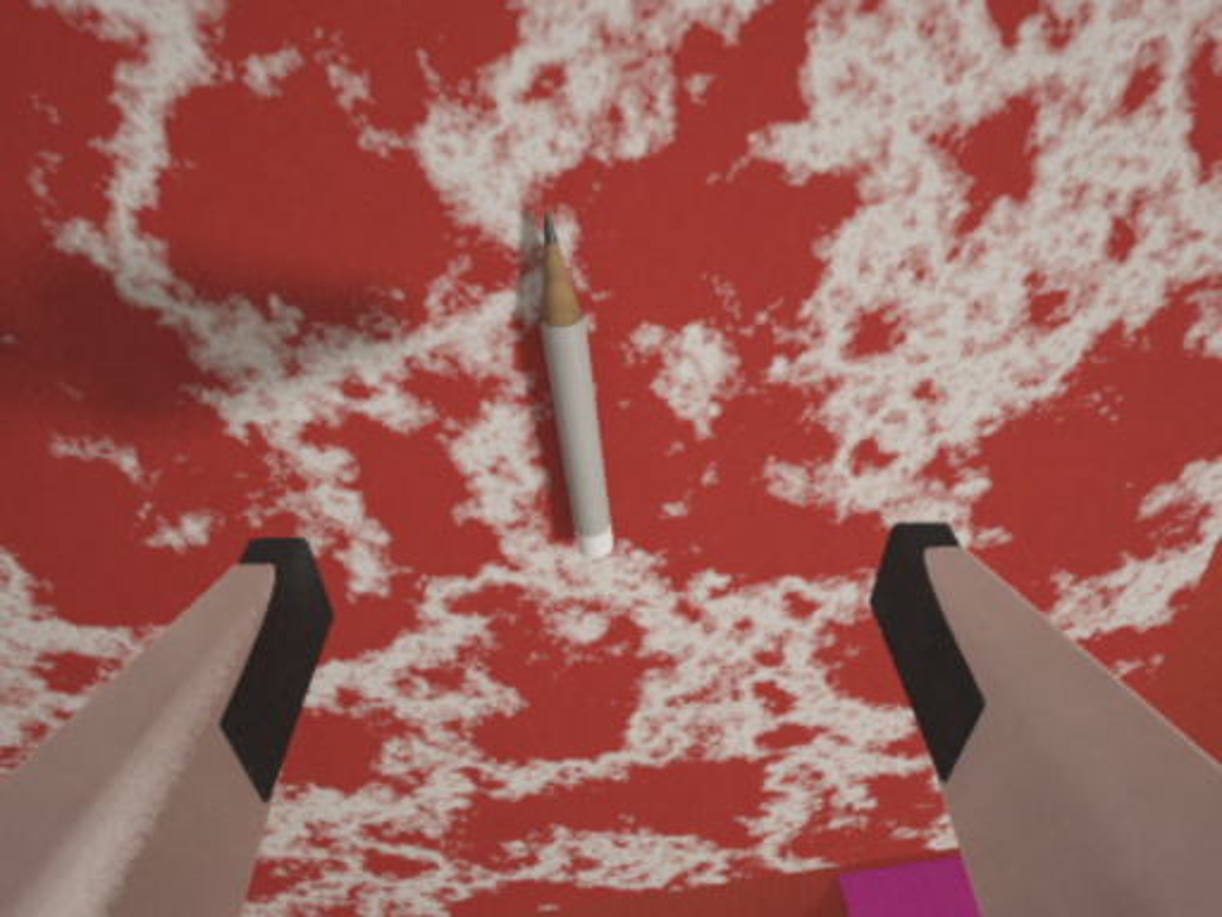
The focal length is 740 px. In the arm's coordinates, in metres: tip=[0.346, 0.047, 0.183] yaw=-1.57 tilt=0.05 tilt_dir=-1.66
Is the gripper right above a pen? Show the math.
Pen: pixel (574, 402)
Going straight down, the gripper lands at: (578, 295)
Gap right in the image: about -0.003 m
Gap up in the image: about -0.024 m
Image right, in the arm's axes = (cos(yaw), sin(yaw)) = (cos(-1.57), sin(-1.57)) = (0.001, -1.000)
Image up, in the arm's axes = (-sin(yaw), cos(yaw)) = (1.000, 0.001)
Move = gap right * image right + gap up * image up = -0.003 * (0.001, -1.000) + (-0.024) * (1.000, 0.001) = (-0.024, 0.003) m
New position = tip + move = (0.346, 0.047) + (-0.024, 0.003) = (0.322, 0.050) m
Length of the move = sqrt((-0.024)^2 + 0.003^2) = 0.024 m
Lined up (within 0.02 m)? 0.024 >= 0.02, so no
